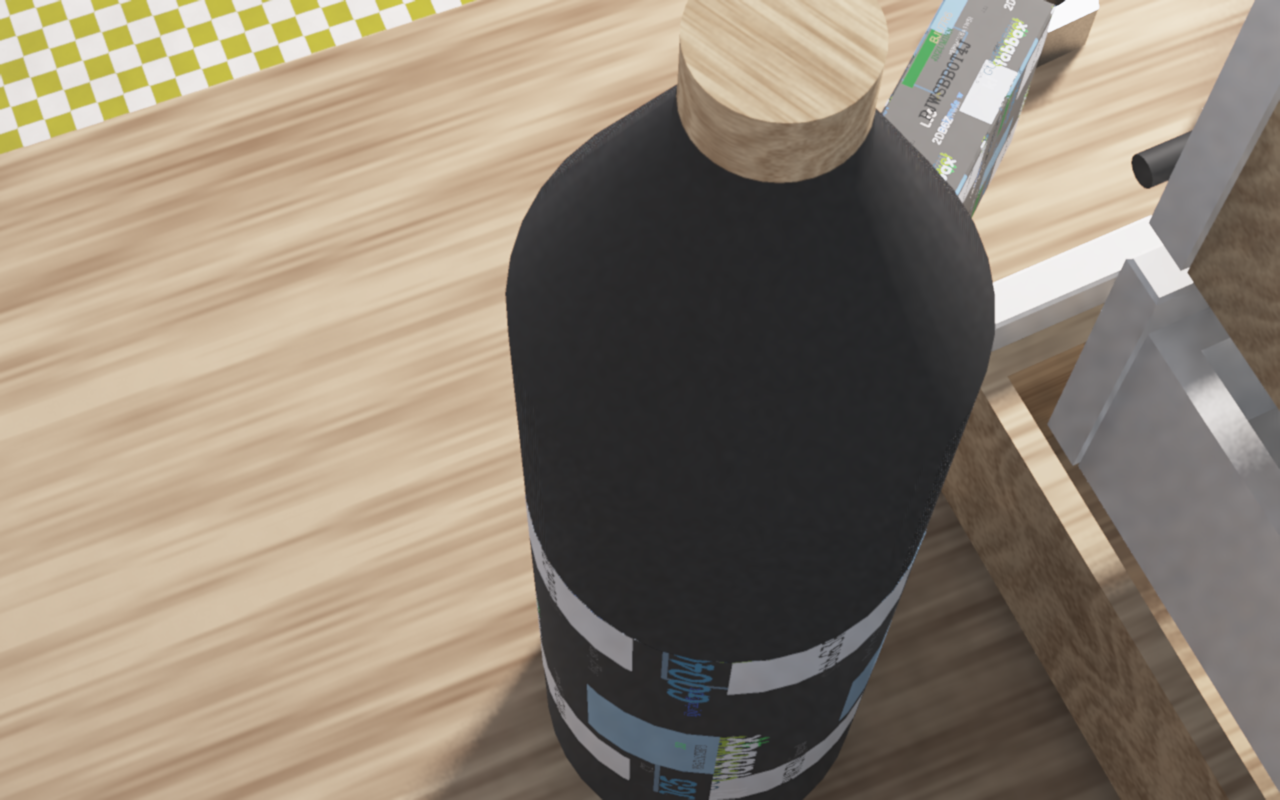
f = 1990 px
Of the spot at pixel x=843, y=383 and the spot at pixel x=990, y=167, the more distant from the viewpoint is the spot at pixel x=990, y=167.
From where the picture was taken, the bottle located at x=737, y=403 is about 32.2 cm away.
The spot at pixel x=1160, y=743 is at a depth of 49.8 cm.
The estimated depth of the spot at pixel x=1263, y=214 from the camera is 35.3 cm.
